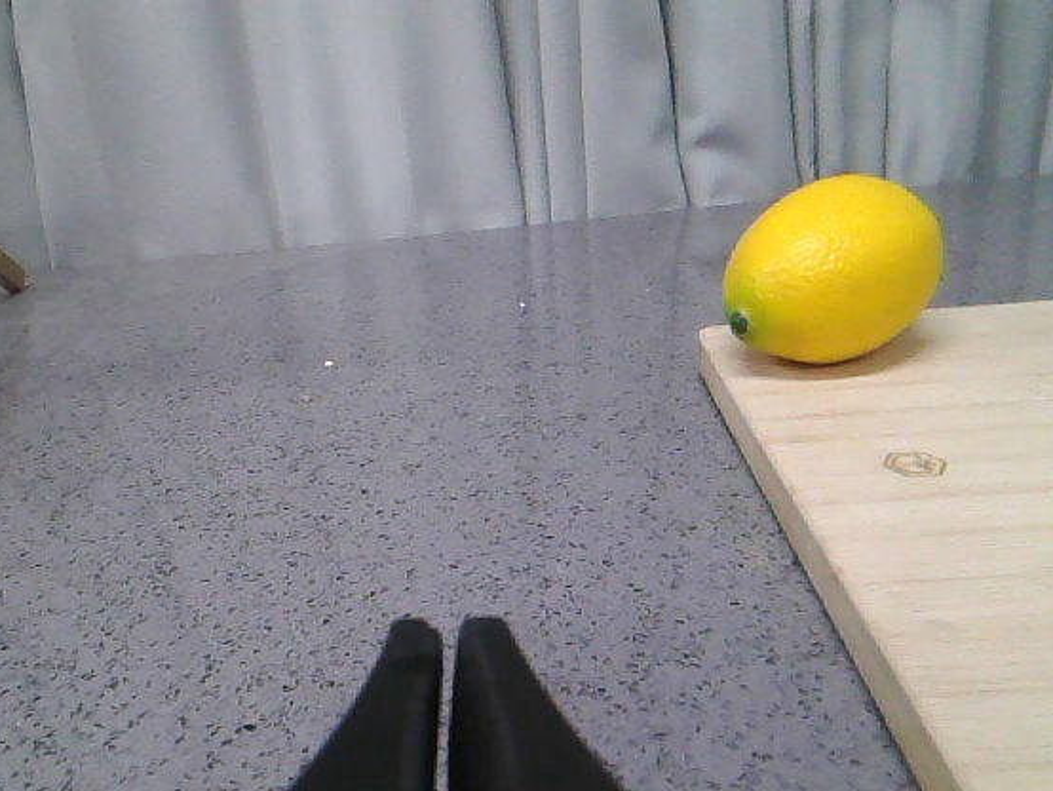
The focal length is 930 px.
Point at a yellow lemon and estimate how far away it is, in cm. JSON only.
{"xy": [835, 270], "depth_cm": 32.8}
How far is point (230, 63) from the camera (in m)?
0.685
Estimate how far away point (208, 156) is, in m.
0.700
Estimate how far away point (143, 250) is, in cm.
72.6
